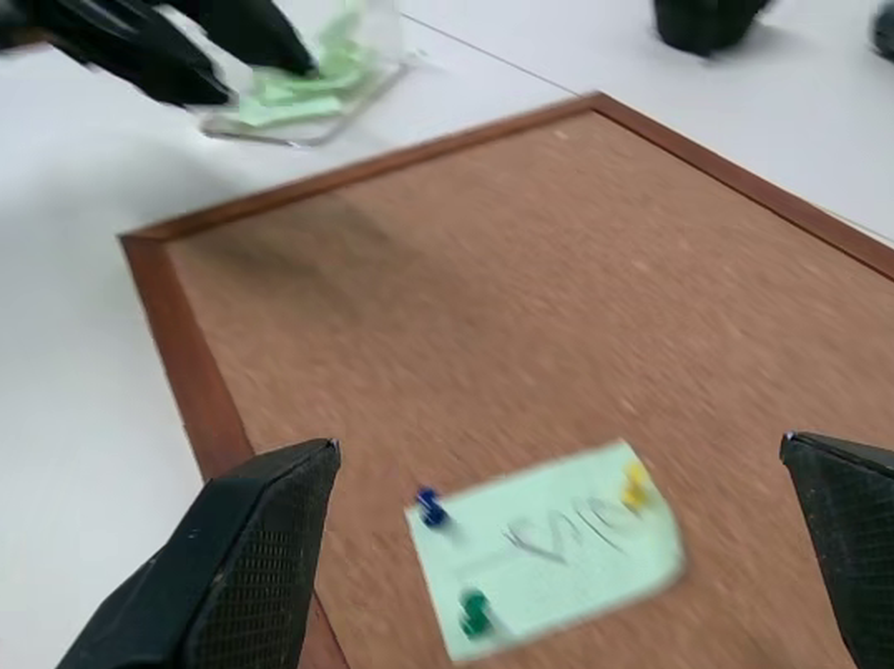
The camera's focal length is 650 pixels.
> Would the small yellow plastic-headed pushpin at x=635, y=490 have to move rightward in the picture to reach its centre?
No
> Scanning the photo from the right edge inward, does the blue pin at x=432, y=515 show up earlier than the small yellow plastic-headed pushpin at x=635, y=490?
No
